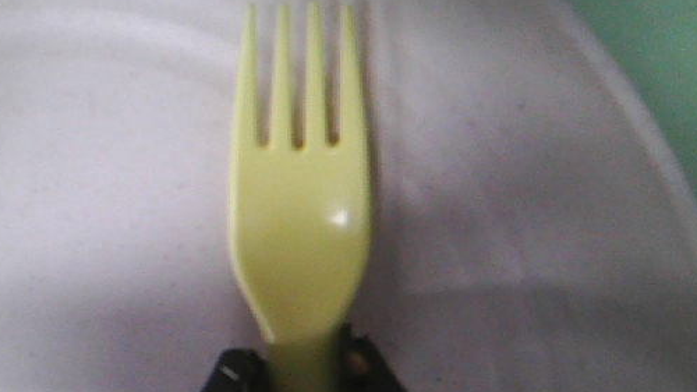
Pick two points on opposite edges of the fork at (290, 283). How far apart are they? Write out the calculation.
True span ≈ 2.0 cm
Opposite edges: (239, 283), (358, 283)
Span in pixels = 358 - 239 = 119 px
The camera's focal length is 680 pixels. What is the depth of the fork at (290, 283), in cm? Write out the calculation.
Depth = focal length · true span / span in pixels = 680 · 2.0 / 119 = 11.4 cm
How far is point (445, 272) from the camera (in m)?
0.12
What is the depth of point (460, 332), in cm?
12.7
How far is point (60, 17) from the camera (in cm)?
12.3
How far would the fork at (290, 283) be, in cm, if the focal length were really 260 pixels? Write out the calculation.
Depth = focal length · true span / span in pixels = 260 · 2.0 / 119 = 4.4 cm
